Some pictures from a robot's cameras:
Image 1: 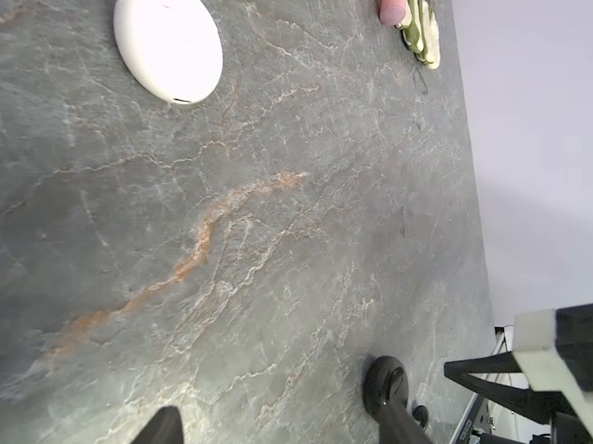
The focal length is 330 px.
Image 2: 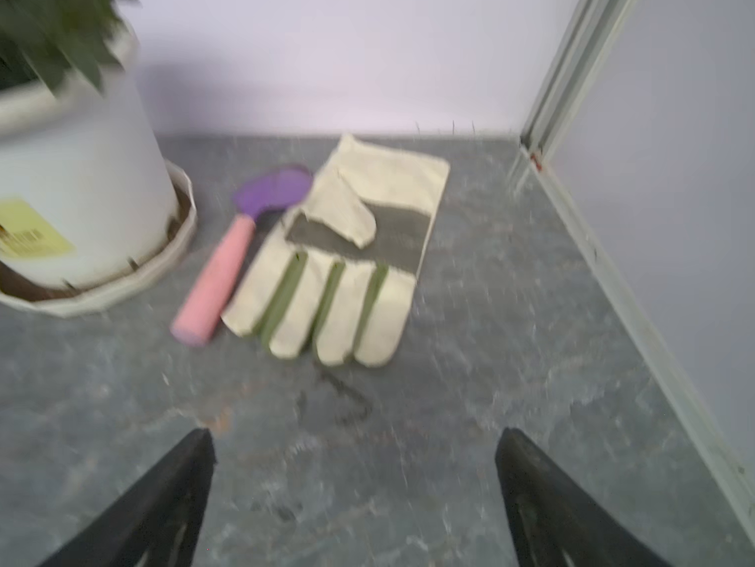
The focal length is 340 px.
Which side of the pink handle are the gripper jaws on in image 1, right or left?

left

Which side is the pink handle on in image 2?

left

